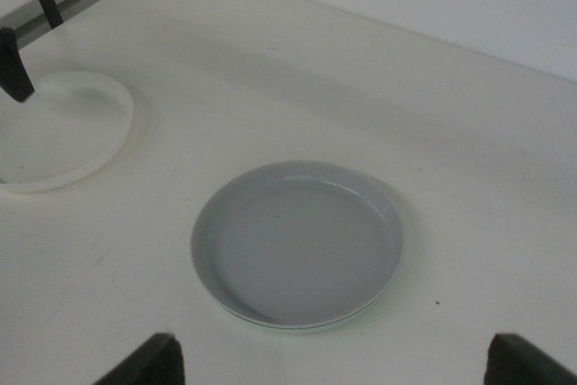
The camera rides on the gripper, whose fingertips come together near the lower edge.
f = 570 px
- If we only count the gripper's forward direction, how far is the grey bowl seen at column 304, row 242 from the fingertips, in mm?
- Around 377 mm.
